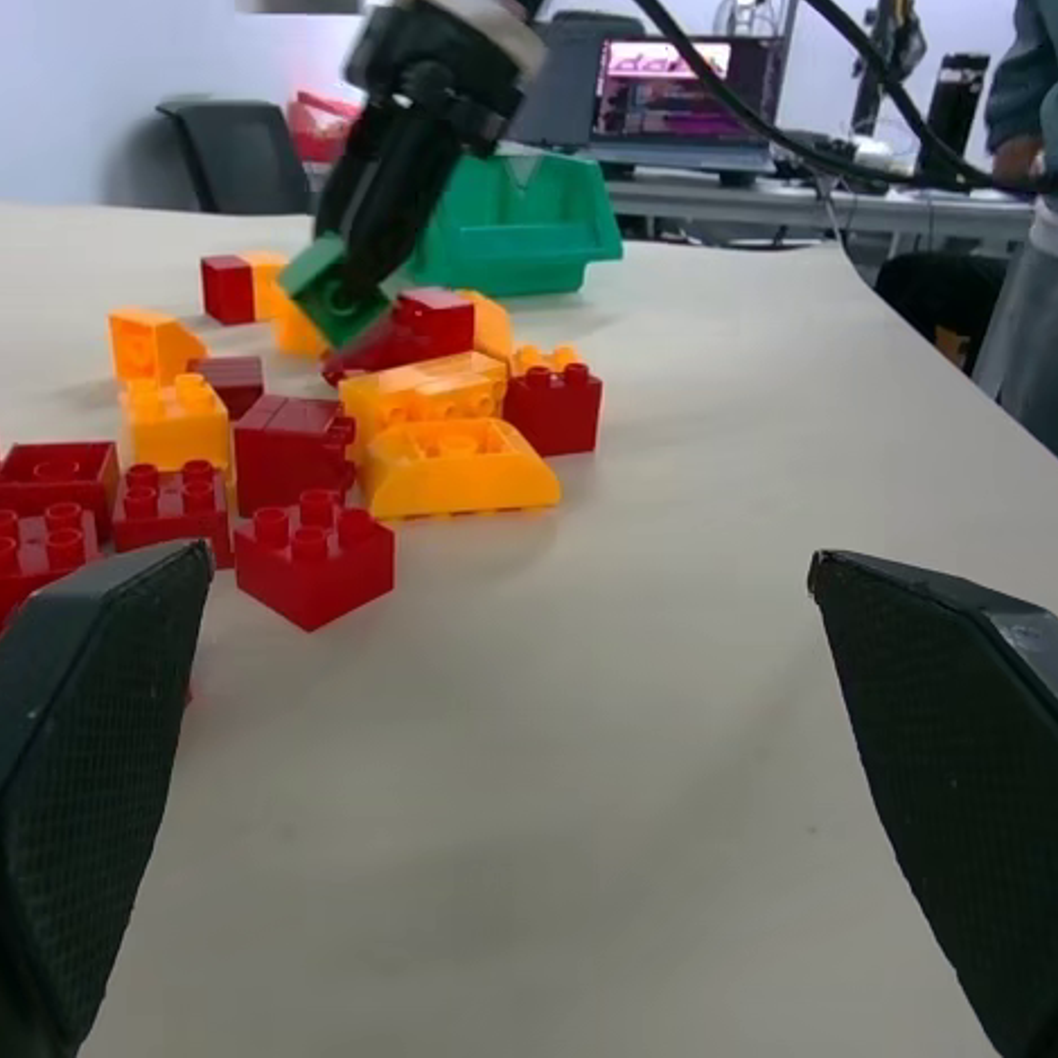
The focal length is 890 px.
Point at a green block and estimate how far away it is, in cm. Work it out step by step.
Position in the image: (344, 314)
Endpoints: (301, 252), (366, 330)
Size in the image = √((366 − 301)² + (330 − 252)²) = 102 px
Real size ≈ 3.9 cm
Depth = focal length × real size ÷ size in the image = 890 × 3.9 ÷ 102 = 34.0 cm
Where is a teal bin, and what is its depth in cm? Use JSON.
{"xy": [524, 222], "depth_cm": 59.4}
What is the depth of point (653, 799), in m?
0.175
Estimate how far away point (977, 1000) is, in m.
0.071
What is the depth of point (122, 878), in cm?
7.5
